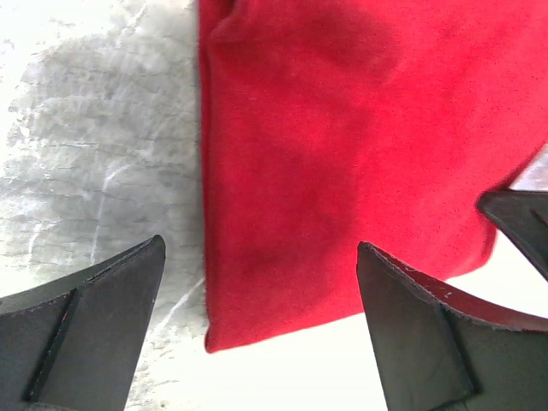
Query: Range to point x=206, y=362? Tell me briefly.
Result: Looking through the camera, point x=206, y=362 is about 21.4 centimeters away.
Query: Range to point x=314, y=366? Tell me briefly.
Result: Looking through the camera, point x=314, y=366 is about 27.7 centimeters away.
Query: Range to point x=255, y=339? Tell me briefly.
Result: Looking through the camera, point x=255, y=339 is about 19.0 centimeters away.
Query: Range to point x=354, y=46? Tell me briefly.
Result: Looking through the camera, point x=354, y=46 is about 14.6 centimeters away.
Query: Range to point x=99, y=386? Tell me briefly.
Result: Looking through the camera, point x=99, y=386 is about 9.6 centimeters away.
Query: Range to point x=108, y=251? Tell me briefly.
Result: Looking through the camera, point x=108, y=251 is about 15.1 centimeters away.
